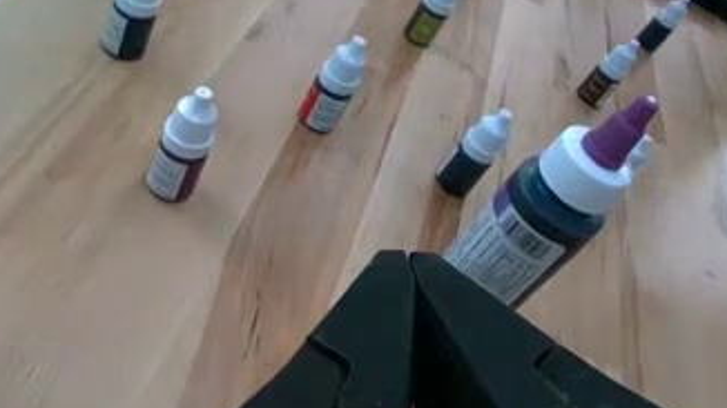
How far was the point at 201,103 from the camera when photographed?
247 millimetres

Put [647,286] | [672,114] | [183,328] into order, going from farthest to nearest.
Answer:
[672,114]
[647,286]
[183,328]

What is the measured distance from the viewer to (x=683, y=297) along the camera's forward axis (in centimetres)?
37.1

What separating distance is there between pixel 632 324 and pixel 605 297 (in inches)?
0.65

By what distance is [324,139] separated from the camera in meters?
0.330

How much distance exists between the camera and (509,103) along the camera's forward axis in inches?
16.66

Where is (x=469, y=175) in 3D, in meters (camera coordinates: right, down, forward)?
(0.049, -0.014, 0.337)

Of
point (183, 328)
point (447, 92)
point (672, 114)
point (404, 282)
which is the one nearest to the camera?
point (404, 282)

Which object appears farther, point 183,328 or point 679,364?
point 679,364

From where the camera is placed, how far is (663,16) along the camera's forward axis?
0.542 metres

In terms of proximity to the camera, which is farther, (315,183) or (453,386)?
(315,183)

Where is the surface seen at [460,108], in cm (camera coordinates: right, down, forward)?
(5.3, -5.3, 39.7)

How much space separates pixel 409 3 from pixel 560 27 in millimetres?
138

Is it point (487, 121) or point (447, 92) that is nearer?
point (487, 121)

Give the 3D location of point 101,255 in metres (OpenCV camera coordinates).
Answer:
(-0.088, 0.017, 0.242)

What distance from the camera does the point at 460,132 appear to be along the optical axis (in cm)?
38.0

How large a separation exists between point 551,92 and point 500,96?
0.051m

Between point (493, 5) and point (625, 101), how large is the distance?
4.38 inches

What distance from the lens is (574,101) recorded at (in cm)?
45.8

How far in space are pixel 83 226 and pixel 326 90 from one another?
0.120 metres

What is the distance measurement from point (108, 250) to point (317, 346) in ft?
0.620

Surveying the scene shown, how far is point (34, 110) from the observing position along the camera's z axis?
0.268m

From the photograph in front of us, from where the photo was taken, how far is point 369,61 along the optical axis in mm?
388
